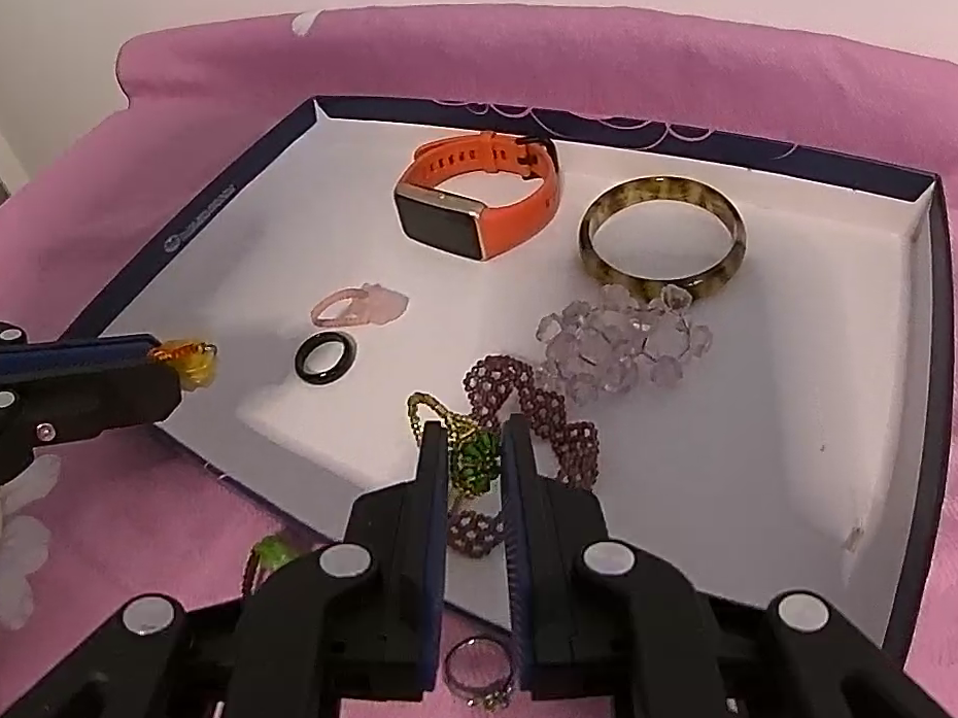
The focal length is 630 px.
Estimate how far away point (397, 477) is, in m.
0.186
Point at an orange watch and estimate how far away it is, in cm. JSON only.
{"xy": [456, 225], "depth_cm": 23.6}
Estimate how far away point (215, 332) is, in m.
0.250
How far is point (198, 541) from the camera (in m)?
0.183
